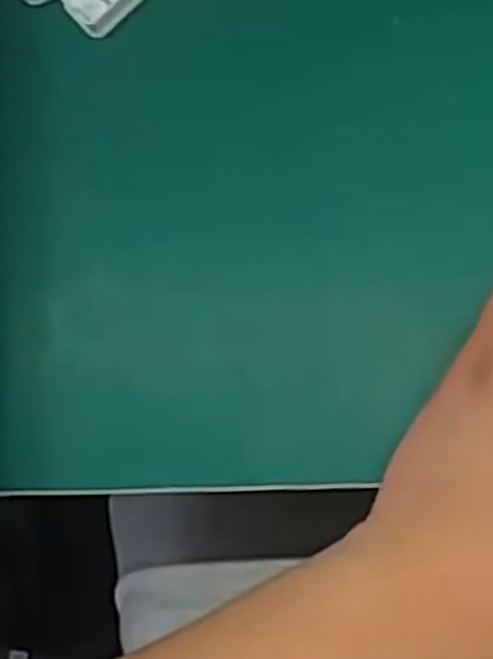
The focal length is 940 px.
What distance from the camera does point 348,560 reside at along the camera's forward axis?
0.879 ft

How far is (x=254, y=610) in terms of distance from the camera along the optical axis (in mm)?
275

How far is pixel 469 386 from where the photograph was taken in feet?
0.843

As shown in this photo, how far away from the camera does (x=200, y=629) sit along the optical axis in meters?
0.278

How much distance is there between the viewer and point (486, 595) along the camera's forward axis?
0.235 meters

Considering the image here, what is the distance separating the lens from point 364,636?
0.249m

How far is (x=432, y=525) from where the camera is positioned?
0.250 metres

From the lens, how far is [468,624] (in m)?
0.235
